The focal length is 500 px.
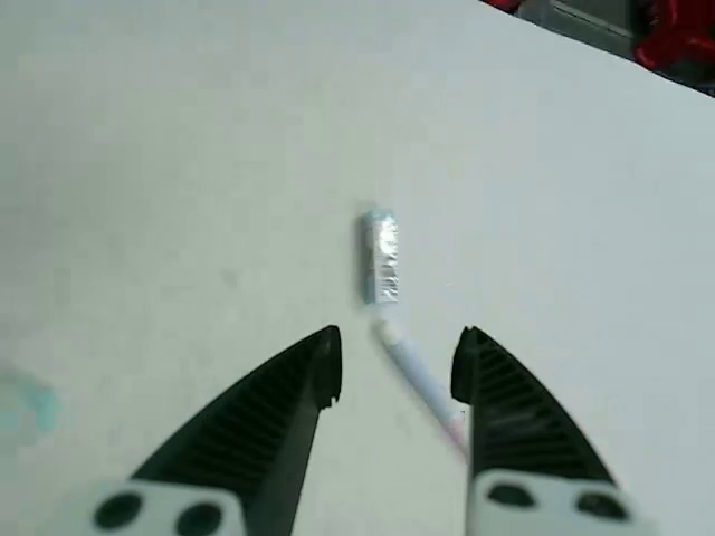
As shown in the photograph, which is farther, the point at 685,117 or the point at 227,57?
the point at 685,117

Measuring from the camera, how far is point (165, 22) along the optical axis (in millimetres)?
305

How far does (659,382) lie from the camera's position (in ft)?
1.264

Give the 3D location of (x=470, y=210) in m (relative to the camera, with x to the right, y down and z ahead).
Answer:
(0.071, -0.040, 0.351)

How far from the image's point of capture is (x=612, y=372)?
0.372m

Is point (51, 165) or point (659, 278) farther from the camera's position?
point (659, 278)

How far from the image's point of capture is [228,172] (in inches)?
11.88

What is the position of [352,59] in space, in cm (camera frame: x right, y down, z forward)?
(-1.1, -14.0, 34.0)

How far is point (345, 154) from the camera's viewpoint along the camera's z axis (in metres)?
0.327

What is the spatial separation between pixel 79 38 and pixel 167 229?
121 millimetres

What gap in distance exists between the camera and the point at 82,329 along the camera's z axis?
264 millimetres

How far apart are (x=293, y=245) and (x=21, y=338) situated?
14.8 centimetres

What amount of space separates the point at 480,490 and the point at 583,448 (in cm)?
2.3

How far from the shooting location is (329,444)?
0.297 m

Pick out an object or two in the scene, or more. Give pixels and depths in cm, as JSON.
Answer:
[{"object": "pale pen", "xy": [416, 374], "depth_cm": 32.1}, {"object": "small silvery block", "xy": [380, 257], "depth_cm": 32.0}]

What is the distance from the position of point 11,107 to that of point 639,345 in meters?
0.438

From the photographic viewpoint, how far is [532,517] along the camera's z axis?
7.5 cm
